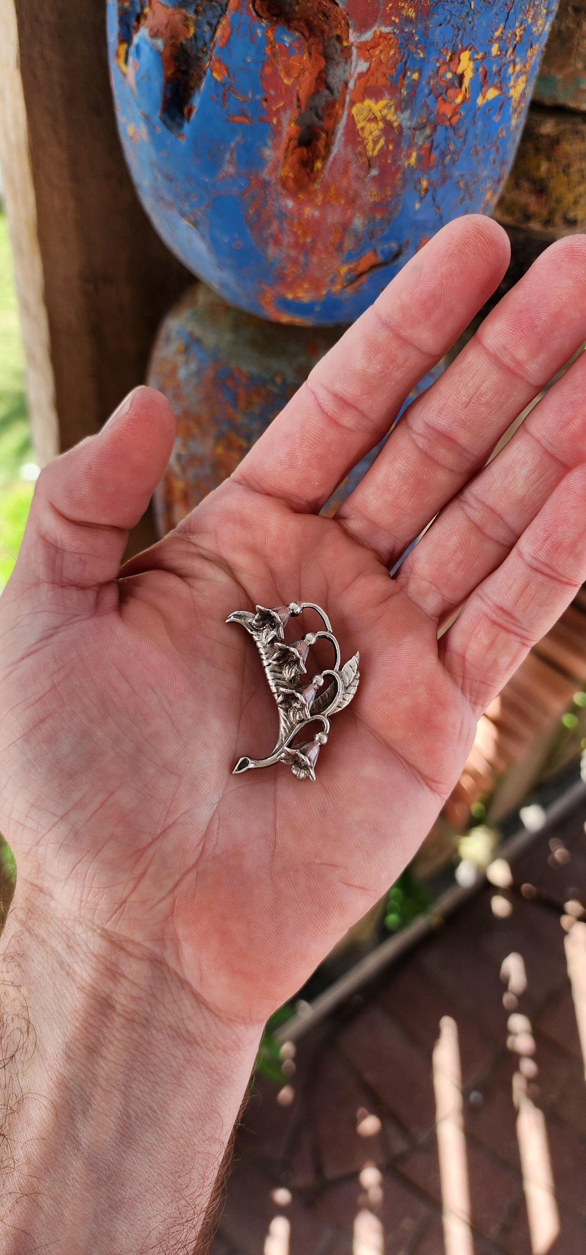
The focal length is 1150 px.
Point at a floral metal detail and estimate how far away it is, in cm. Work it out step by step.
Location: (296, 684)
Endpoints: (290, 602), (308, 778)
Span in pixels = sqrt((308 - 290)^2 + (778 - 602)^2) = 177 px
Real span ≈ 3.9 cm
Distance = focal length * real span / span in pixels = 1150 * 3.9 / 177 = 25.3 cm
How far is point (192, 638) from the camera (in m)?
0.252
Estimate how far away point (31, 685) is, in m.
0.234
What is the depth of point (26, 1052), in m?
0.235
